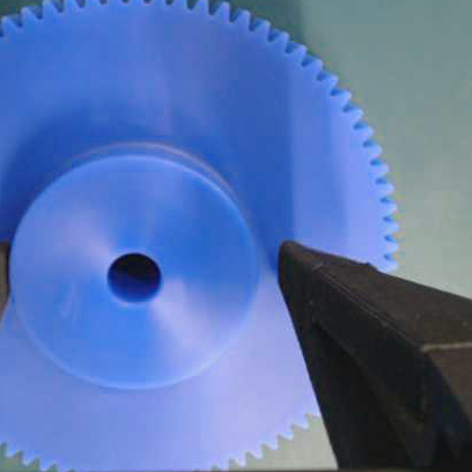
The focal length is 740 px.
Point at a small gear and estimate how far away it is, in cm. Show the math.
Pixel: (145, 144)
Opposite edges: (1, 19), (277, 436)
Size in pixels = sqrt((277 - 1)^2 + (436 - 19)^2) = 500 px
Real size: about 12.0 cm
Depth = focal length * real size / size in pixels = 740 * 12.0 / 500 = 17.8 cm
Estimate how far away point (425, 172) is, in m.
0.187
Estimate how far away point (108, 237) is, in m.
0.166
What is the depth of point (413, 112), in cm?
18.2
